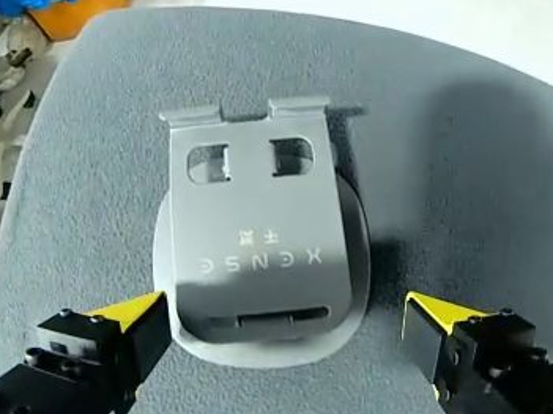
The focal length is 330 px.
> For a 40 mm opening, is the grey metal phone stand near (260, 235) narrow enough?
A. Yes
B. No
B. No
> Estimate how far from the lens the grey metal phone stand near (260, 235) is.
A. 149 mm
B. 106 mm
C. 76 mm
B. 106 mm
